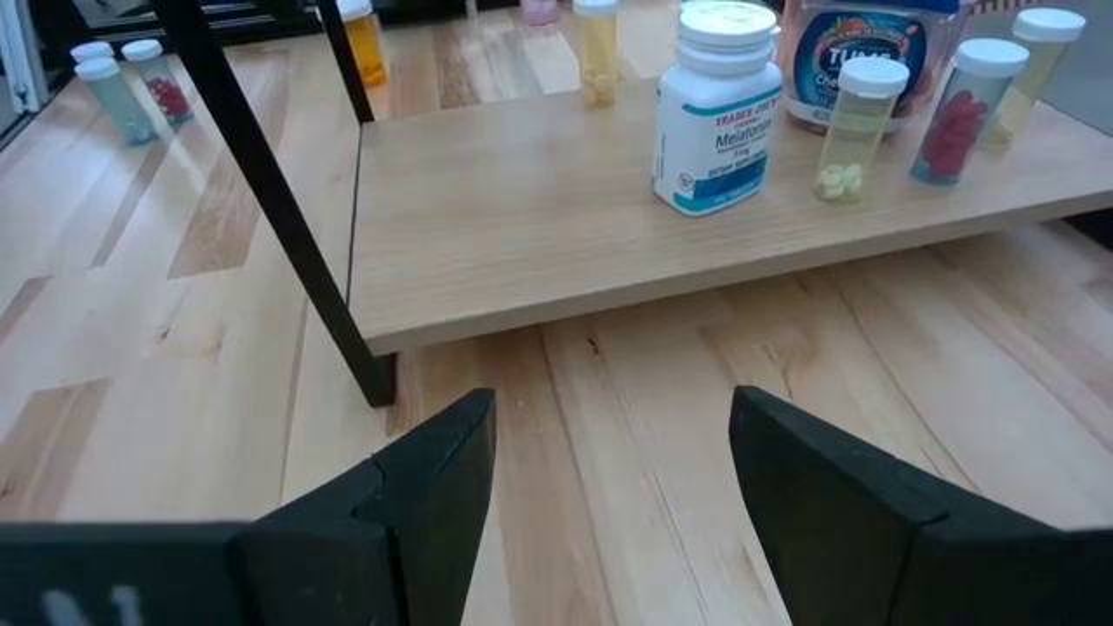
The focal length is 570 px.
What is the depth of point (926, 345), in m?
0.272
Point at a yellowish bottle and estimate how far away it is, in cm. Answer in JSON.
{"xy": [863, 127], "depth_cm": 25.1}
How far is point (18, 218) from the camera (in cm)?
39.5
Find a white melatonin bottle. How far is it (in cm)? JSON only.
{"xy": [717, 106], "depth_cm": 23.7}
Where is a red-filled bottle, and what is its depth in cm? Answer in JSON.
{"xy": [955, 113], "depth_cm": 26.1}
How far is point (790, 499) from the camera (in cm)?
8.3
